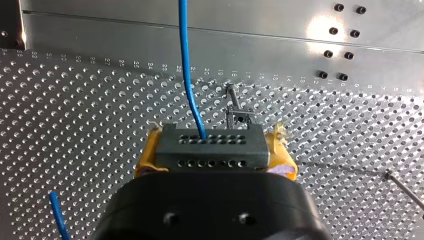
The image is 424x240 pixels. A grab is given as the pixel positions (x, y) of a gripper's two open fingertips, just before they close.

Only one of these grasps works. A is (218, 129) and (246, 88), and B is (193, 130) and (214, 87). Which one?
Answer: A

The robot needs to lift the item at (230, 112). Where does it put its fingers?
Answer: [[217, 117], [258, 105]]

